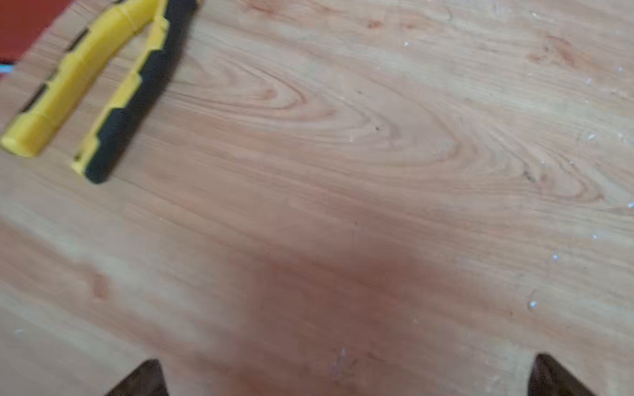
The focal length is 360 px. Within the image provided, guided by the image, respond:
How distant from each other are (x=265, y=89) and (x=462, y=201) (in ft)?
0.387

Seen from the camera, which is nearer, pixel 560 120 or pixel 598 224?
pixel 598 224

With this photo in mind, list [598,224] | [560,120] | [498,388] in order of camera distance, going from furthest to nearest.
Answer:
1. [560,120]
2. [598,224]
3. [498,388]

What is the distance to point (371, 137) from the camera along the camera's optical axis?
0.616 feet

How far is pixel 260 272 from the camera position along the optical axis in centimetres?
16.6

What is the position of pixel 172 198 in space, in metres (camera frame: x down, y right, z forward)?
(-0.001, -0.068, 0.180)

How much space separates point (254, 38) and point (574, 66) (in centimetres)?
19.0

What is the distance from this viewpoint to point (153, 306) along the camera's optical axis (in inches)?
6.43

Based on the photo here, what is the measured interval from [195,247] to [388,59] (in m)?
0.141

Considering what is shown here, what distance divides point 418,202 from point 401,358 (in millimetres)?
65

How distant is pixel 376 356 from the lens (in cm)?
15.2

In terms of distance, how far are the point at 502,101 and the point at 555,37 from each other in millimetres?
62

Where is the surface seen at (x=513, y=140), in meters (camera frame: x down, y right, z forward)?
(-0.029, 0.104, 0.184)

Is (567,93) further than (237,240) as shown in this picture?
Yes

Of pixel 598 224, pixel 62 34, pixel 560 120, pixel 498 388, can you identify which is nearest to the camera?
pixel 498 388

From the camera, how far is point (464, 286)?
160 millimetres

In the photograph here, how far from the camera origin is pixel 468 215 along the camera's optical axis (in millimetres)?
171

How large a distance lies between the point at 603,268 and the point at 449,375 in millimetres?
86

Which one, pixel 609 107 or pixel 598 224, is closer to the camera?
pixel 598 224

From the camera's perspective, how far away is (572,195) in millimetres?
172

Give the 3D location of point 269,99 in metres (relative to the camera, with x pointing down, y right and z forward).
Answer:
(-0.051, -0.025, 0.198)

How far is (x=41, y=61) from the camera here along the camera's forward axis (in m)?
0.211

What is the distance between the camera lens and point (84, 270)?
0.558 feet
